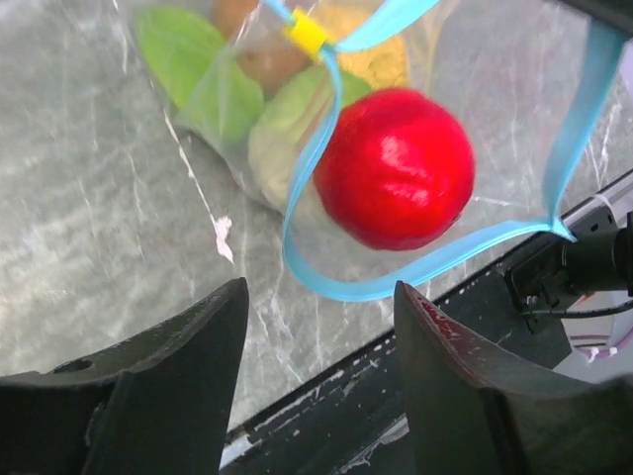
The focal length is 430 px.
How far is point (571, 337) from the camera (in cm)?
45.1
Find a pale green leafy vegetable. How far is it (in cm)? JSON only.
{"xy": [177, 29], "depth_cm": 28.4}
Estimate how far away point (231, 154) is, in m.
0.295
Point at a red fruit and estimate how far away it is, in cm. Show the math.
Position in the image: (393, 175)
Edges: (354, 236), (437, 105)
Size in pixels = sqrt((437 - 354)**2 + (236 - 105)**2) = 155 px
True size ~ 6.8 cm
Distance from the camera = focal length * true size / size in pixels = 430 * 6.8 / 155 = 18.9 cm
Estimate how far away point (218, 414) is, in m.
0.110
